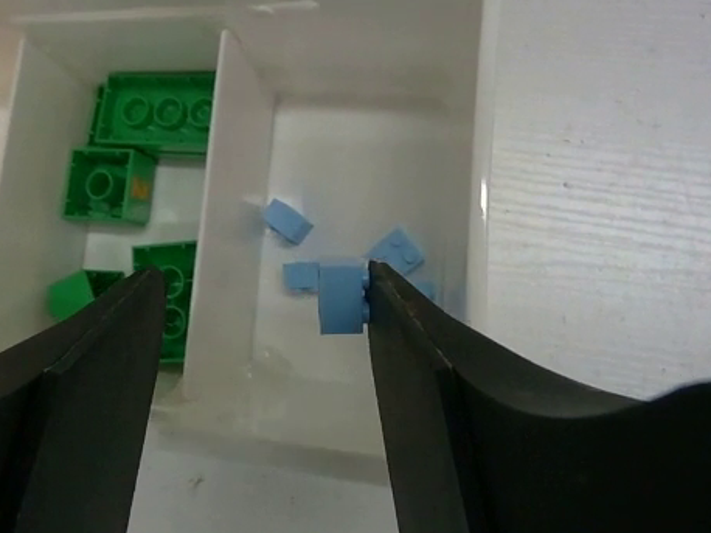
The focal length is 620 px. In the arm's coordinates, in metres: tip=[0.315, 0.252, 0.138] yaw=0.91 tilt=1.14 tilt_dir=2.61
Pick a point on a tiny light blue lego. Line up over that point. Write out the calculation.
Tiny light blue lego: pixel (287, 222)
Spot straight below the gripper: (350, 310)
Offset right in the image ≈ -0.020 m
Offset up in the image ≈ 0.034 m
Image right, in the arm's axes = (cos(yaw), sin(yaw)) = (cos(0.91), sin(0.91)) = (0.614, 0.790)
Image up, in the arm's axes = (-sin(yaw), cos(yaw)) = (-0.790, 0.614)
Move = offset right × image right + offset up × image up = -0.020 × (0.614, 0.790) + 0.034 × (-0.790, 0.614) = (-0.039, 0.005) m
New position = tip + move = (0.315, 0.252) + (-0.039, 0.005) = (0.276, 0.257) m
Length of the move = √((-0.039)² + 0.005²) = 0.039 m
Already lined up (within 0.02 m)? 0.039 ≥ 0.02, so no
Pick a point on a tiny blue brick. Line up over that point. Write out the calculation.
Tiny blue brick: pixel (301, 277)
Spot straight below the gripper: (350, 310)
Offset right in the image ≈ -0.016 m
Offset up in the image ≈ 0.012 m
Image right, in the arm's axes = (cos(yaw), sin(yaw)) = (cos(0.91), sin(0.91)) = (0.614, 0.790)
Image up, in the arm's axes = (-sin(yaw), cos(yaw)) = (-0.790, 0.614)
Move = offset right × image right + offset up × image up = -0.016 × (0.614, 0.790) + 0.012 × (-0.790, 0.614) = (-0.019, -0.005) m
New position = tip + move = (0.315, 0.252) + (-0.019, -0.005) = (0.296, 0.247) m
Length of the move = √((-0.019)² + (-0.005)²) = 0.01965 m
Already lined up (within 0.02 m)? 0.01965 < 0.02, so yes
